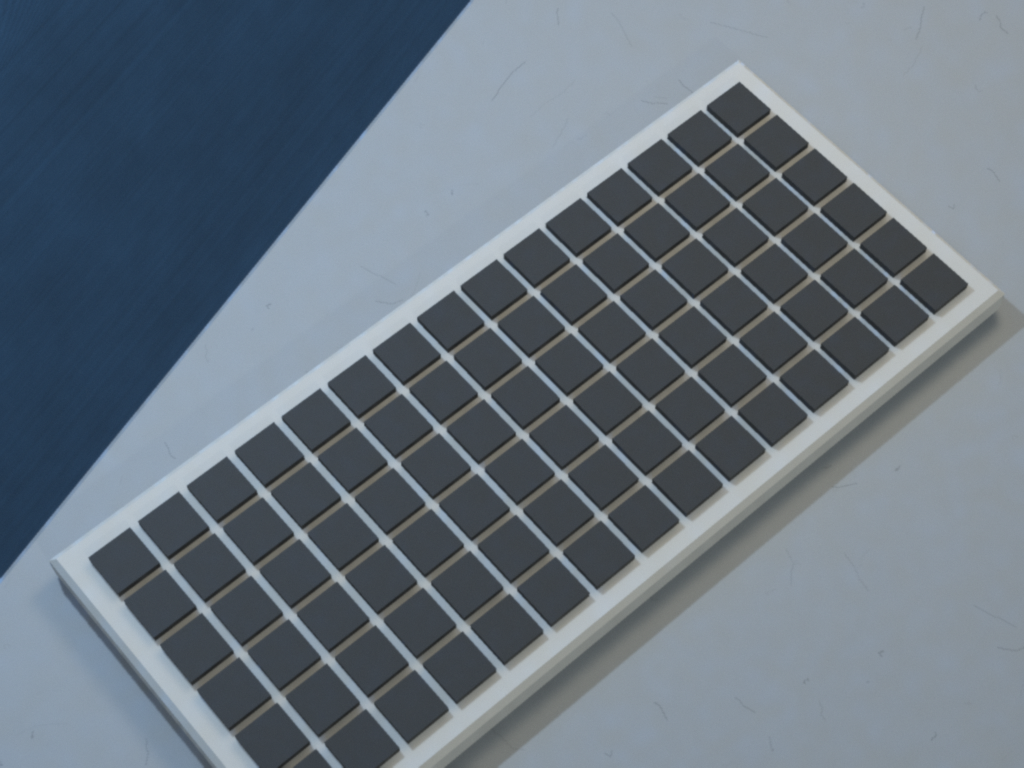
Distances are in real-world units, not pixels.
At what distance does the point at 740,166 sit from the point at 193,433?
8.24 inches

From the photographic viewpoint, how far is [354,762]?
22.91 inches

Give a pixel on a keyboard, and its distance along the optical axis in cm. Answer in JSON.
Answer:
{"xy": [526, 445], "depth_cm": 63.1}

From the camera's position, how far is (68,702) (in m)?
0.61

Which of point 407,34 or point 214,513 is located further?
point 407,34

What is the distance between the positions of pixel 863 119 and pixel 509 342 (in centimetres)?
16.4

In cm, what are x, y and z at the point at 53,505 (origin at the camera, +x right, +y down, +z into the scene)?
(-29.6, 7.8, 126.6)

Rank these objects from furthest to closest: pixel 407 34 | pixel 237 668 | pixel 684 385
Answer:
pixel 407 34, pixel 684 385, pixel 237 668

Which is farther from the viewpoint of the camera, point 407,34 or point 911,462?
point 407,34

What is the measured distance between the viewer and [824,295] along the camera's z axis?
0.66 m

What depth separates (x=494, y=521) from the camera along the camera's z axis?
62.0 cm

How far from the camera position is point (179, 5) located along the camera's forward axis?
1.09 meters

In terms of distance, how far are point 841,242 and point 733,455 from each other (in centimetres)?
9.1

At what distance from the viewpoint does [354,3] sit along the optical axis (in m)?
1.29

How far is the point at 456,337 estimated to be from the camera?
0.65 m

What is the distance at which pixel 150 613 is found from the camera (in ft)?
1.98

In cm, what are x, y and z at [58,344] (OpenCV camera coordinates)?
(-26.9, -2.3, 116.5)

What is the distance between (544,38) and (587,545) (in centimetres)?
21.3
